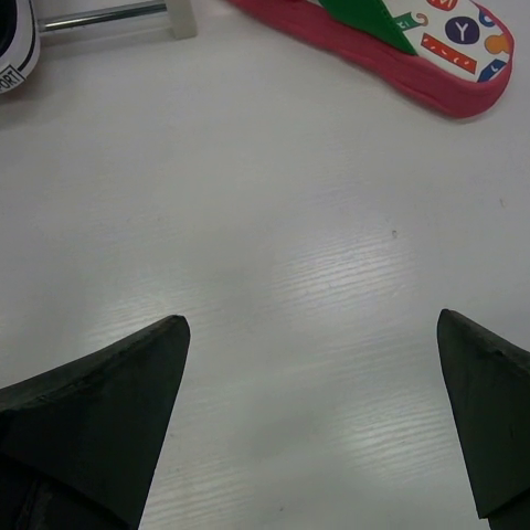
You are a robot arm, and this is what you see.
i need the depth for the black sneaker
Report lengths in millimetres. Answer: 244 mm
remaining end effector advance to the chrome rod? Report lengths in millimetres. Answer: 232 mm
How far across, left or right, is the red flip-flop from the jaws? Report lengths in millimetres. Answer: right by 89 mm
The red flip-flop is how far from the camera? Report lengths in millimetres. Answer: 307 mm
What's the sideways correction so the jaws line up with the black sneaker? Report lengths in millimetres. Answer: left by 176 mm
